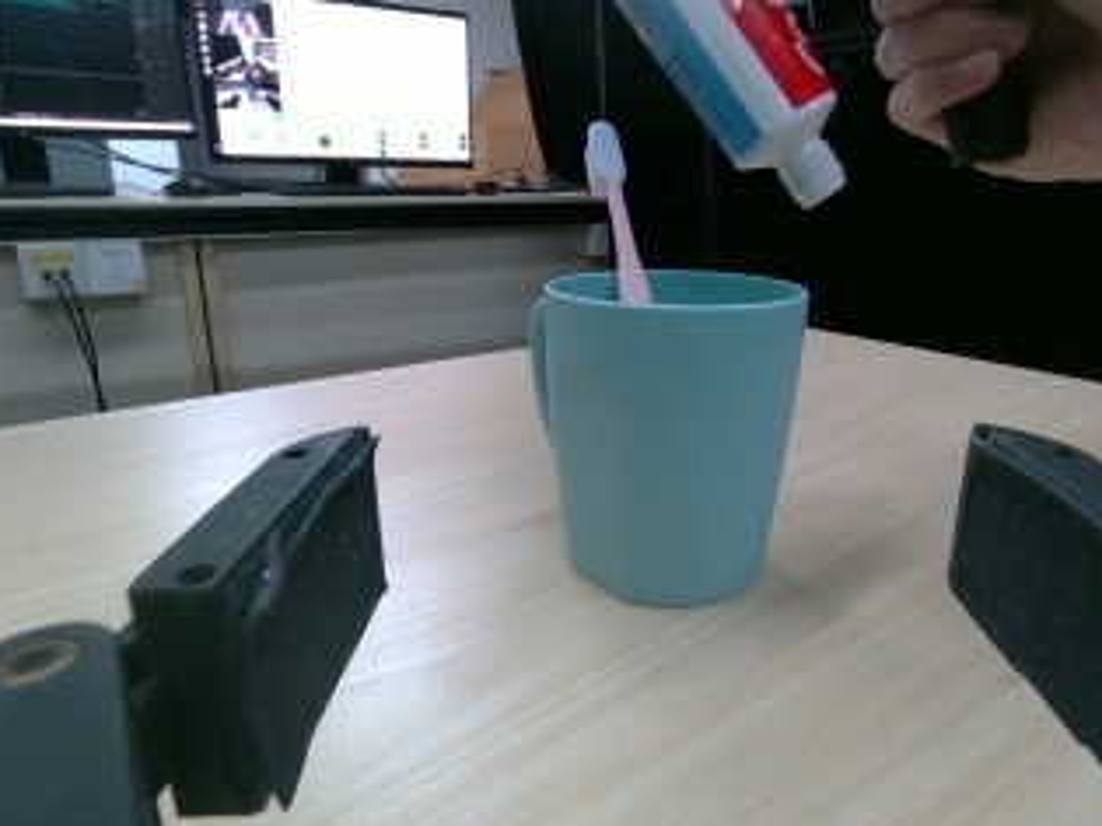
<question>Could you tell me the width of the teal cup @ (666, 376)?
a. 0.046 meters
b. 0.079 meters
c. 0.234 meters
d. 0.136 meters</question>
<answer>b</answer>
